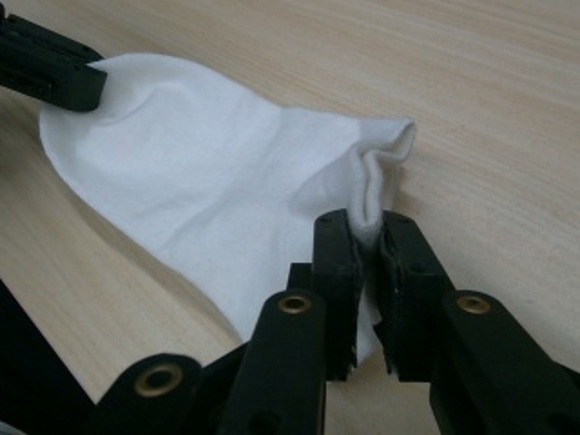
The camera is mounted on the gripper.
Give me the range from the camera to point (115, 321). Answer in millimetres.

158

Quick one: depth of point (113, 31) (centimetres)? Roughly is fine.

25

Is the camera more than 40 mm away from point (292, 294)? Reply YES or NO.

YES

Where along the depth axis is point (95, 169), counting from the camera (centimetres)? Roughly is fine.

18

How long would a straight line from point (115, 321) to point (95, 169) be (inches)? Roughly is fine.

3

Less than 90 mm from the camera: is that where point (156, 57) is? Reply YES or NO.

NO

